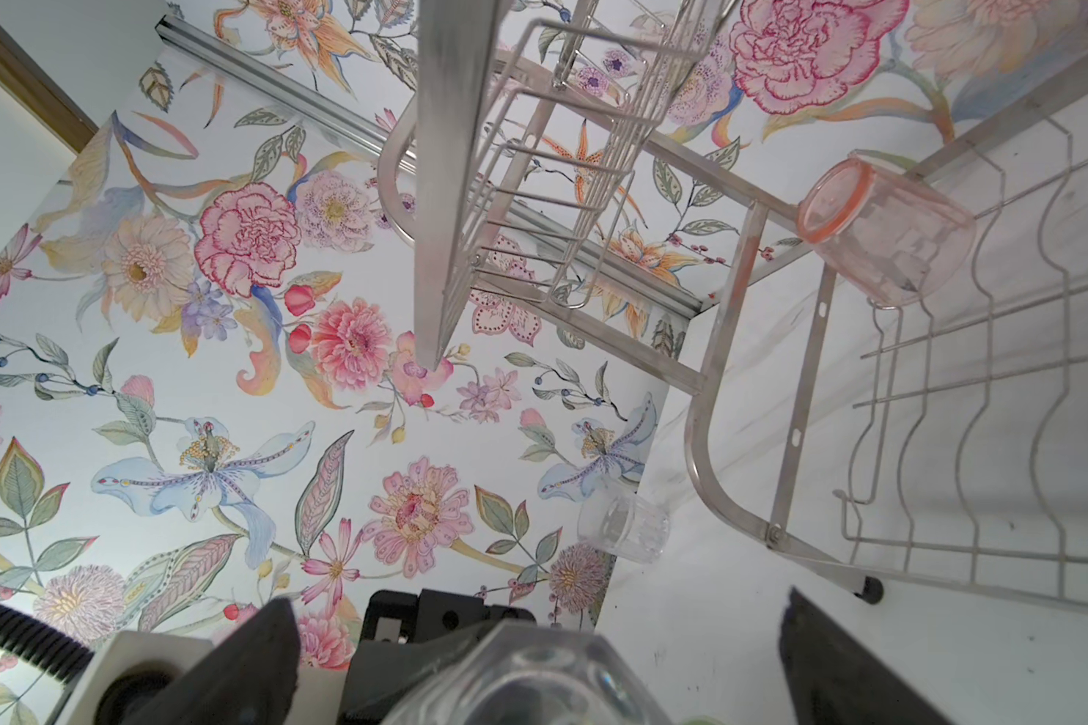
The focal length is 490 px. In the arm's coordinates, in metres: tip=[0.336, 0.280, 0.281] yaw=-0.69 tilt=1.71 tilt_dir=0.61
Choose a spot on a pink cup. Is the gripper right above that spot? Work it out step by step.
Pink cup: pixel (887, 232)
Where the gripper would land: below the picture
Offset right in the picture ≈ 0.171 m
Offset up in the picture ≈ 0.223 m
Picture right, in the arm's axes = (cos(yaw), sin(yaw)) = (cos(-0.69), sin(-0.69)) = (0.771, -0.637)
Picture up, in the arm's axes = (-sin(yaw), cos(yaw)) = (0.637, 0.771)
Move = offset right · picture right + offset up · picture up = 0.171 · (0.771, -0.637) + 0.223 · (0.637, 0.771) = (0.274, 0.063) m
Target = tip + move = (0.336, 0.280) + (0.274, 0.063) = (0.610, 0.343) m
Length of the move = √(0.274² + 0.063²) = 0.281 m
Lined up (within 0.02 m)? 0.281 ≥ 0.02, so no
